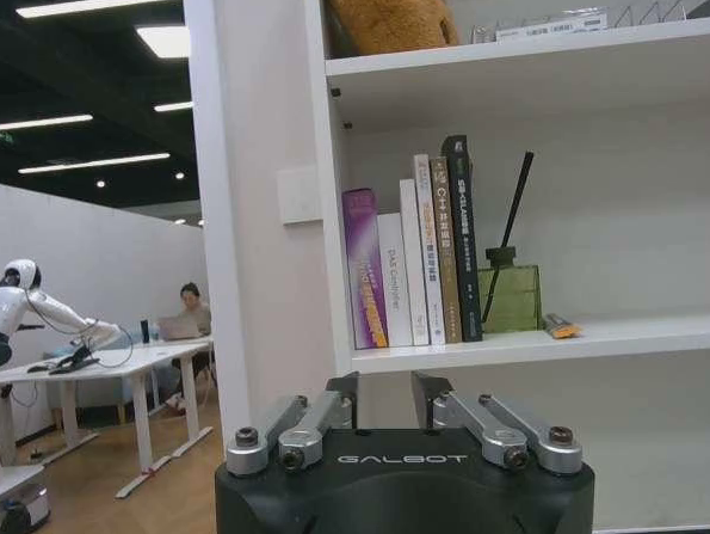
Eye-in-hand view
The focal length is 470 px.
Query: Give the 3D distance separating point column 44, row 357 and point column 85, row 314. (in inches) Tell me briefly.
Result: It's about 20.5 inches.
Query: I need to know which is nearer the camera, point column 167, row 83 or point column 575, row 186. Tell me briefly.
Result: Should be point column 575, row 186.
Query: Checking: how far is point column 226, row 207 from my camera right now (inches)? Tell me briefly.
Result: Somewhere near 31.6 inches.
Query: Depth of point column 606, row 206 from the viewer (inches)? Tell me briefly.
Result: The depth is 29.5 inches.
Query: If I drew a straight line from point column 226, row 207 to point column 606, row 206, how long would it be (inches)? Tell me briefly.
Result: roughly 24.6 inches
Query: What distance is point column 574, row 16 from the camera at (inches)? Tell me briefly.
Result: Around 24.5 inches.
